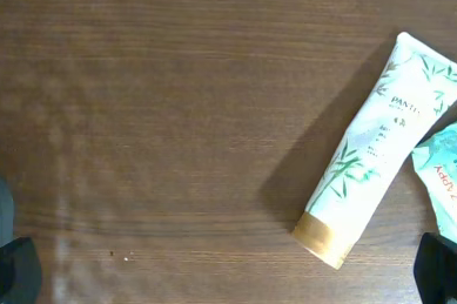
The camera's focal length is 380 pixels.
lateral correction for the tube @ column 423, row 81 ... Right.
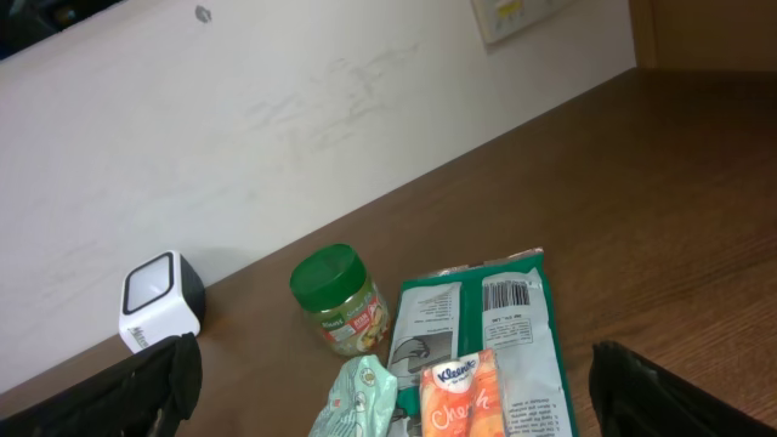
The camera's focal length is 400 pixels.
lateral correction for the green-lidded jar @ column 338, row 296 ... Left.
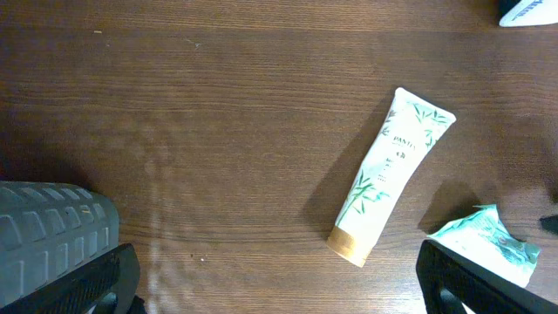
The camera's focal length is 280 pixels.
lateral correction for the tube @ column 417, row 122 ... Right.
